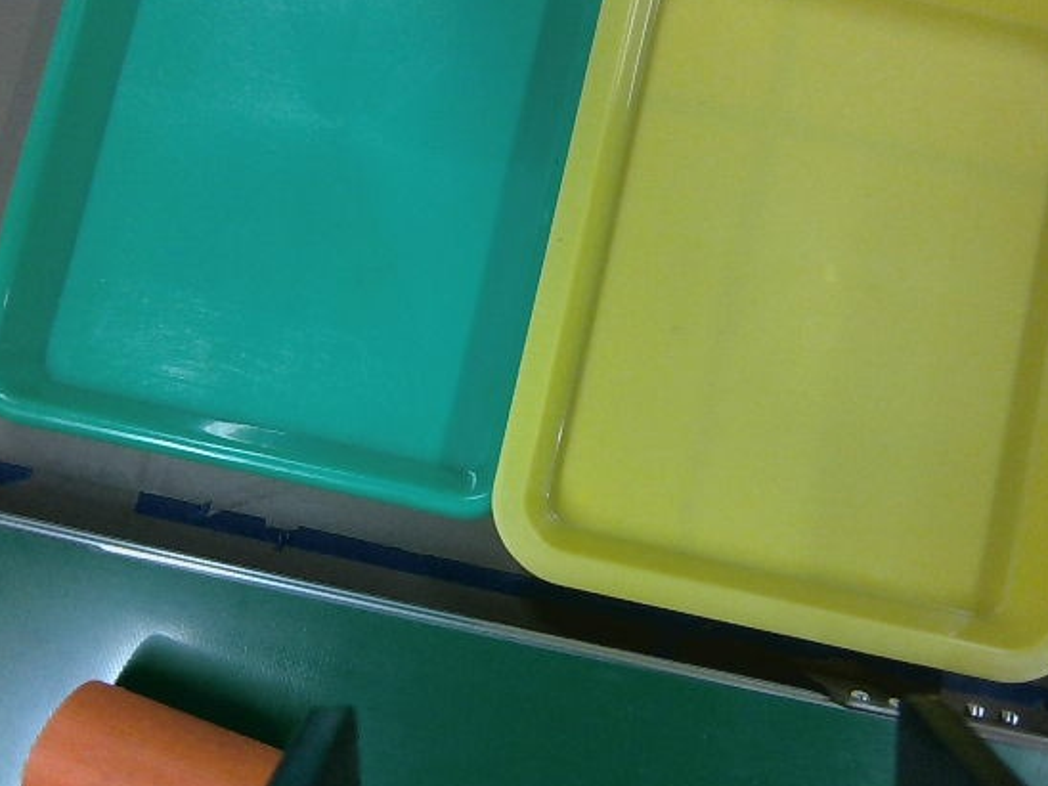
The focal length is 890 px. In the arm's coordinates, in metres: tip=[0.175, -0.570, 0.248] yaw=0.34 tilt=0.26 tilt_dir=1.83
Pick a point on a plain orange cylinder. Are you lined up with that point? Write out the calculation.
Plain orange cylinder: pixel (123, 765)
Going straight down, the gripper lands at: (574, 609)
Offset right in the picture ≈ -0.161 m
Offset up in the picture ≈ -0.043 m
Picture right, in the arm's axes = (cos(yaw), sin(yaw)) = (cos(0.34), sin(0.34)) = (0.943, 0.333)
Picture up, in the arm's axes = (-sin(yaw), cos(yaw)) = (-0.333, 0.943)
Move = offset right × picture right + offset up × picture up = -0.161 × (0.943, 0.333) + (-0.043) × (-0.333, 0.943) = (-0.138, -0.094) m
New position = tip + move = (0.175, -0.570) + (-0.138, -0.094) = (0.037, -0.664) m
Length of the move = √((-0.138)² + (-0.094)²) = 0.167 m
Lined up (within 0.02 m)? 0.167 ≥ 0.02, so no
